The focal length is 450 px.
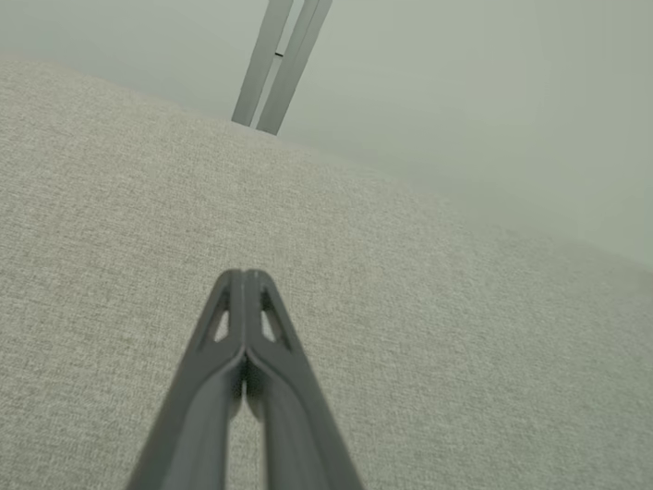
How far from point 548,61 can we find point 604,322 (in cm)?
50.5

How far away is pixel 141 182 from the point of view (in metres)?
0.26

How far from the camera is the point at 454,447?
0.711 ft

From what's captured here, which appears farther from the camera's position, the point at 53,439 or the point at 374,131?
the point at 374,131

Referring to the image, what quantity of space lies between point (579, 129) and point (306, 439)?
2.916 ft

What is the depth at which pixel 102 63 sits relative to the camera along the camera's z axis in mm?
621

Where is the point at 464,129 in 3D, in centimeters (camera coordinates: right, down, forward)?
(21.7, -18.6, 79.2)

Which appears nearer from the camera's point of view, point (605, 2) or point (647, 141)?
point (605, 2)

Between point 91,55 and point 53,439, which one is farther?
point 91,55

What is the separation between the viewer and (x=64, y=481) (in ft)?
0.43

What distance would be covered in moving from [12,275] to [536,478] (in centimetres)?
25.7

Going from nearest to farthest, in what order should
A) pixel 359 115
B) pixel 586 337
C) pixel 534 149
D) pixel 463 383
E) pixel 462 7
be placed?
pixel 463 383 → pixel 586 337 → pixel 462 7 → pixel 359 115 → pixel 534 149

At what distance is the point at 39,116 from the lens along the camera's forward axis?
280 millimetres

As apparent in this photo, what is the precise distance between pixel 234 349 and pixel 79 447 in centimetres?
10.9

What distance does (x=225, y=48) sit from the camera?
647mm

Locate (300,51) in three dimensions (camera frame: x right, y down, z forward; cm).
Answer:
(-3.9, -28.6, 67.6)

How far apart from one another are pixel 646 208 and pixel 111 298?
1.02 m

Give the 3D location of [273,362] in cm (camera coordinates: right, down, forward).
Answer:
(-0.8, 1.9, 7.3)

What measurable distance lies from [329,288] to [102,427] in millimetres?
146

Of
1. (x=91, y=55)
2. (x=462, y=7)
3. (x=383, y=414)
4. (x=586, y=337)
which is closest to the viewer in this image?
(x=383, y=414)

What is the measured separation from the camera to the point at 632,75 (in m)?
0.78

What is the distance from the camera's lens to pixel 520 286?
367mm

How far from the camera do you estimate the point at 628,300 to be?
449 mm
